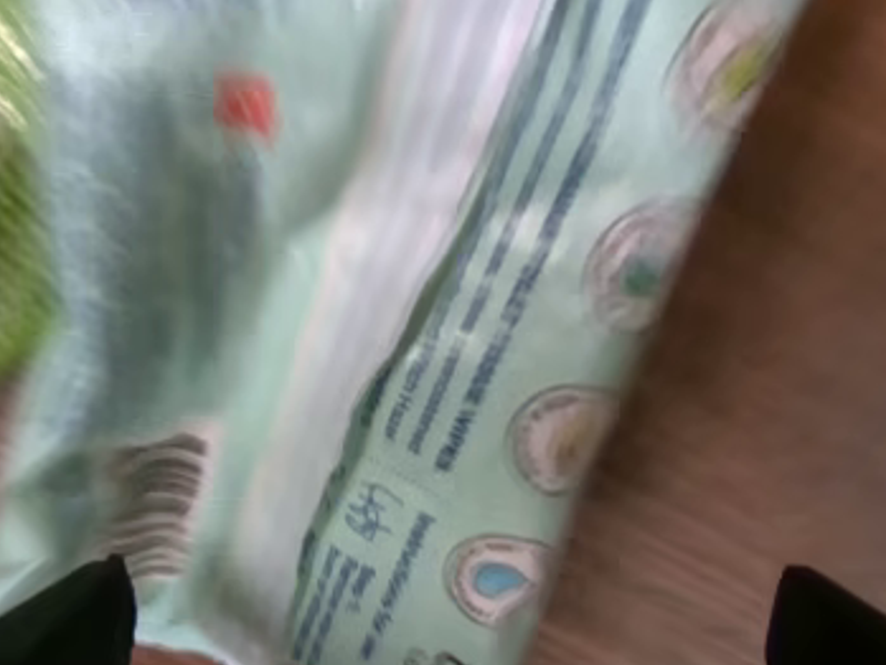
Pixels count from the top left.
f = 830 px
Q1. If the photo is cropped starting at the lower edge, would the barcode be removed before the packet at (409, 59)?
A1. yes

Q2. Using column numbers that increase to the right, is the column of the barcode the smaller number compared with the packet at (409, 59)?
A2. yes

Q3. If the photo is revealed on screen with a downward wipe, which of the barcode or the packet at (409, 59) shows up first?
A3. the packet

